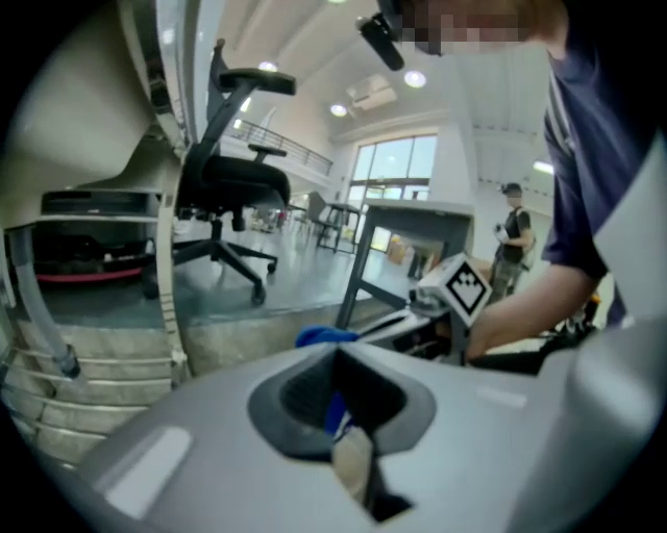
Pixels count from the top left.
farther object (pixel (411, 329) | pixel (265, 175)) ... pixel (265, 175)
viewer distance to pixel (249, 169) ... 36.8 cm
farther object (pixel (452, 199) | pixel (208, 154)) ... pixel (452, 199)
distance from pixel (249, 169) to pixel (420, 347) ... 54.9 cm
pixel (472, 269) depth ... 15.5 cm
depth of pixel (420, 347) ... 16.4 cm
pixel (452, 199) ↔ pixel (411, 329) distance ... 458.2 cm
